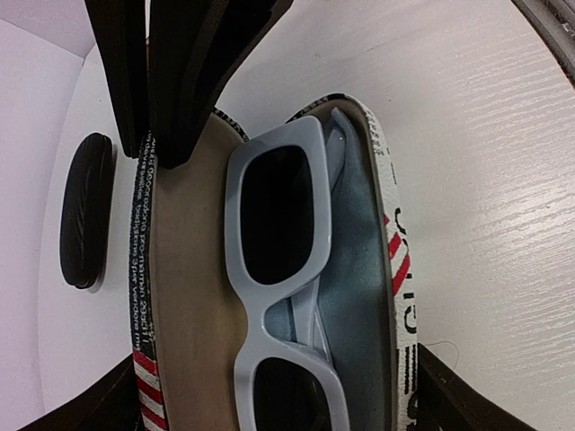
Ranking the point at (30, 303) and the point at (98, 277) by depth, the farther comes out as the point at (30, 303).
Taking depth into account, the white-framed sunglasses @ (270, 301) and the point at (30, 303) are 24 inches apart.
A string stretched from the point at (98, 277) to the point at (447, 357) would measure 11 inches.
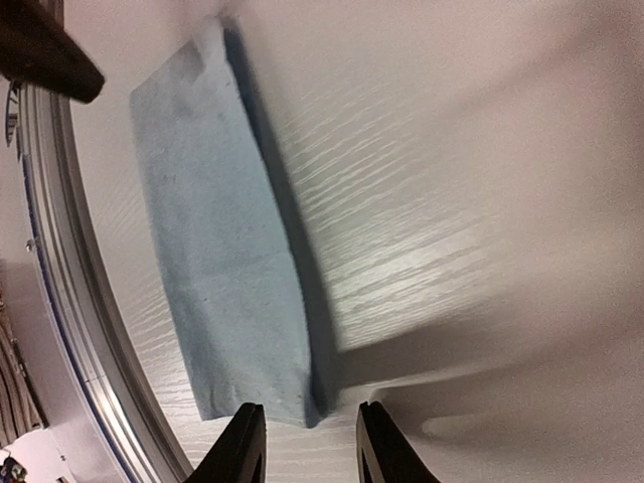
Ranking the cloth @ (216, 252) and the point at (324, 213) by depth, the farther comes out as the cloth @ (216, 252).
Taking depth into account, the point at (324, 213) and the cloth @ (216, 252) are 2 inches apart.
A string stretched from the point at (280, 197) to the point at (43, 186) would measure 9 inches.
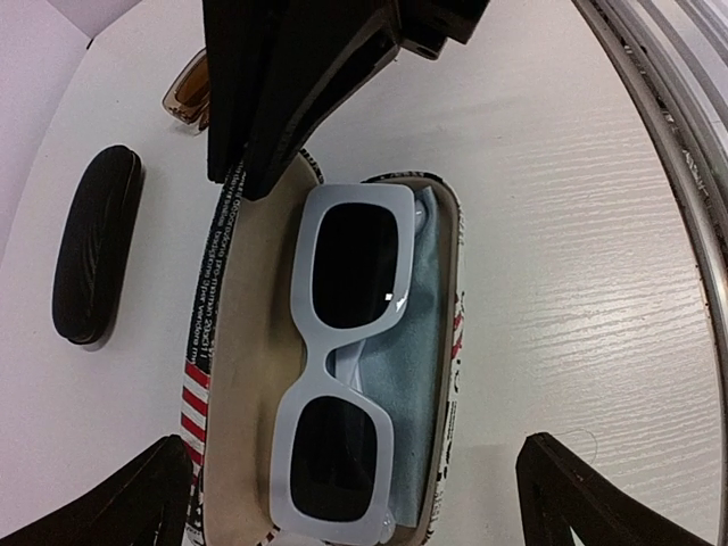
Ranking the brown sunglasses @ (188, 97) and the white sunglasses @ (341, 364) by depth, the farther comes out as the brown sunglasses.
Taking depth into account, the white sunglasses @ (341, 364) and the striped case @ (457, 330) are 2 inches apart.
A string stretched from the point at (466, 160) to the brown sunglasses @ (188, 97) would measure 9 inches.
